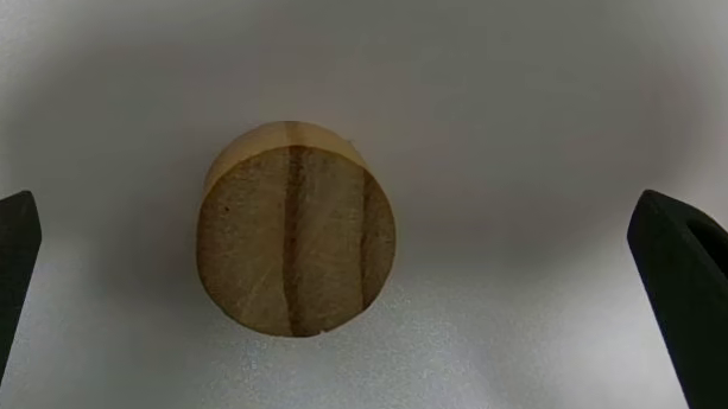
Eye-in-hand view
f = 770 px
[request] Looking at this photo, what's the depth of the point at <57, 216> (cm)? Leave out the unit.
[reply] 13.4
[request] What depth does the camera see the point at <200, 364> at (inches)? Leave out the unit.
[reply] 5.7
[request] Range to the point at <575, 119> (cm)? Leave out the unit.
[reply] 14.6
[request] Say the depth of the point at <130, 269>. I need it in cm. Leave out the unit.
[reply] 13.9
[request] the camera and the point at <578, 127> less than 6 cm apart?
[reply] no
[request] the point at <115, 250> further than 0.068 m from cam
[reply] yes
